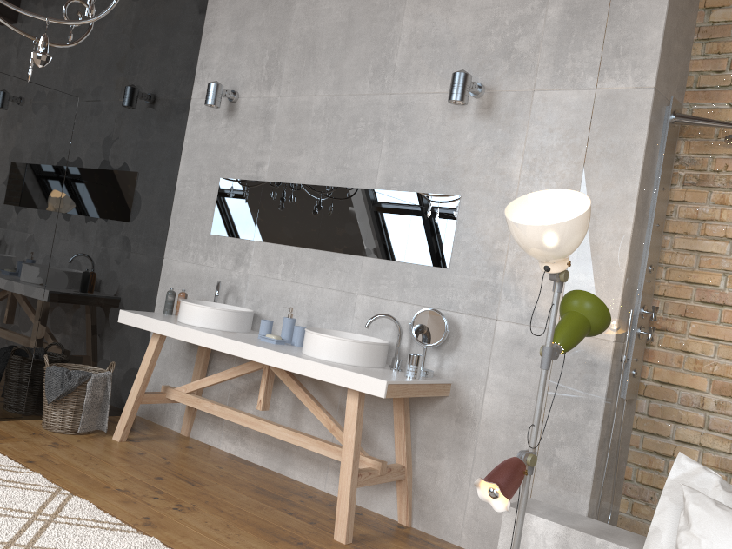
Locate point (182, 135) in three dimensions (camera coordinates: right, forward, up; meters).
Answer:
(-1.28, 5.31, 0.97)

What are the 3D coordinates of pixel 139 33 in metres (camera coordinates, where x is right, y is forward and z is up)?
(-1.47, 4.94, 1.57)

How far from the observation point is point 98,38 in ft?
15.5

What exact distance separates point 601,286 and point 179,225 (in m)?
3.27

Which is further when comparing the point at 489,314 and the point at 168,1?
the point at 168,1

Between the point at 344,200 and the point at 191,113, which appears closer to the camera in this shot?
the point at 344,200

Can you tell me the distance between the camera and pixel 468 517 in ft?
12.2

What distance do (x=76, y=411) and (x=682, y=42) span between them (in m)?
3.71

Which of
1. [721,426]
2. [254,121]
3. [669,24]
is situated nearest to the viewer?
[721,426]

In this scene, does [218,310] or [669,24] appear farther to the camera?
[218,310]

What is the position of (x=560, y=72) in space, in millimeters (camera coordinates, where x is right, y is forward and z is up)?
(926, 3677, 964)

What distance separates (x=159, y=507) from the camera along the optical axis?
3.54 meters

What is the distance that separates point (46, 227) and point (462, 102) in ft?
8.52

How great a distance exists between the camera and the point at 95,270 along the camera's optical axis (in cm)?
491

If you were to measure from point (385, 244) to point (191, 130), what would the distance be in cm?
191

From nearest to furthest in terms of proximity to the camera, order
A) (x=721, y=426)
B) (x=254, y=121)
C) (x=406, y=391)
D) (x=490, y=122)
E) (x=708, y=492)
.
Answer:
(x=708, y=492), (x=721, y=426), (x=406, y=391), (x=490, y=122), (x=254, y=121)

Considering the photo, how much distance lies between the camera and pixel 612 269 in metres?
2.79

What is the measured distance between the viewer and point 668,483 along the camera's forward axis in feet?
7.77

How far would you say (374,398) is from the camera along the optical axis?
4.13 metres

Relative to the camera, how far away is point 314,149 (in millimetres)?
4578

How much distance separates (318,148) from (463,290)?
1.33 meters

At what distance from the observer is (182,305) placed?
445 cm

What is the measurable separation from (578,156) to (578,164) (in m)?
0.04
